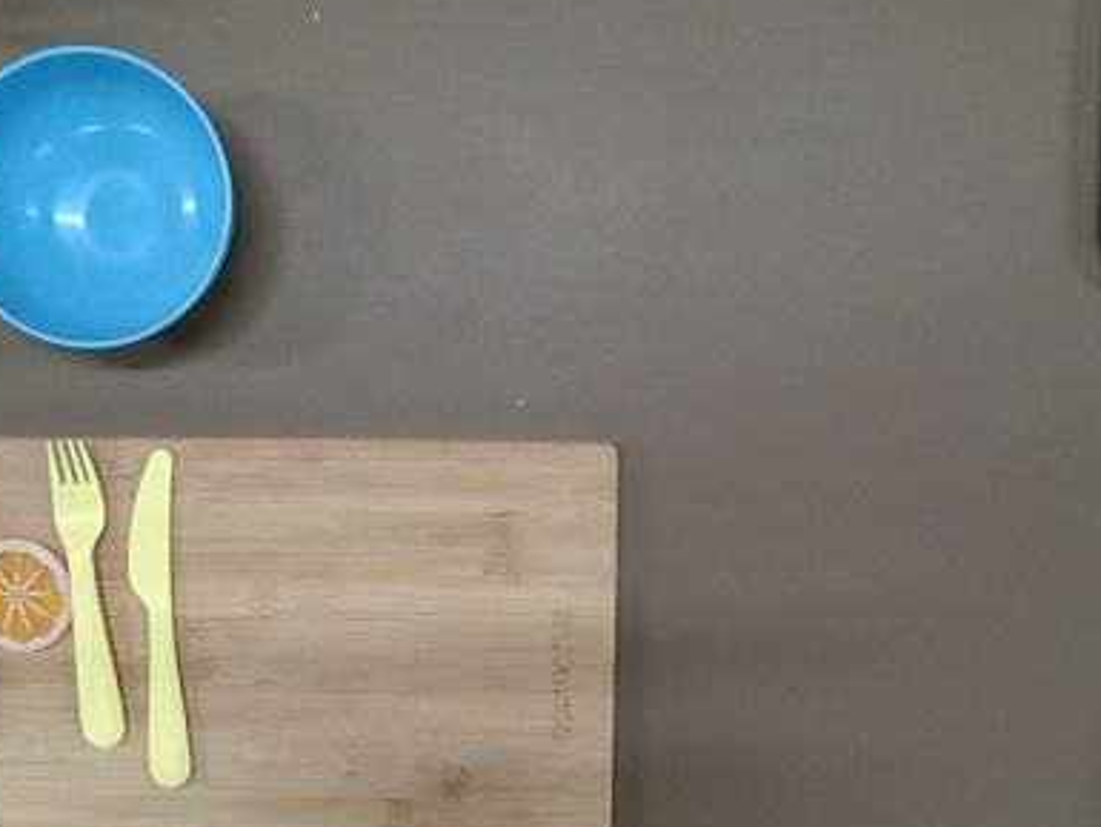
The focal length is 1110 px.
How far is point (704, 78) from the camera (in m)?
0.543
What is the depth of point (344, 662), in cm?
56.7
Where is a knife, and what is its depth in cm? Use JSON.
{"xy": [152, 582], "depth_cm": 56.1}
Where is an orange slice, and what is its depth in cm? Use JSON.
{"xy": [12, 588], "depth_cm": 56.3}
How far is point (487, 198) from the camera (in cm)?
55.2
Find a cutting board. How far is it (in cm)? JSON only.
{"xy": [396, 605], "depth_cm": 56.3}
